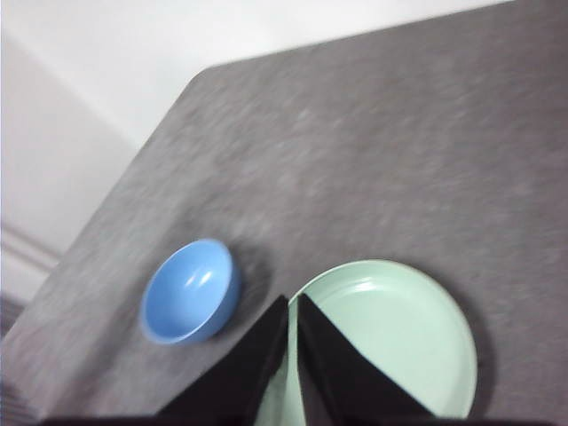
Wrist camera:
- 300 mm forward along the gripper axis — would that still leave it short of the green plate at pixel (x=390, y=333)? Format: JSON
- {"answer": false}
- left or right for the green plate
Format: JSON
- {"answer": "right"}
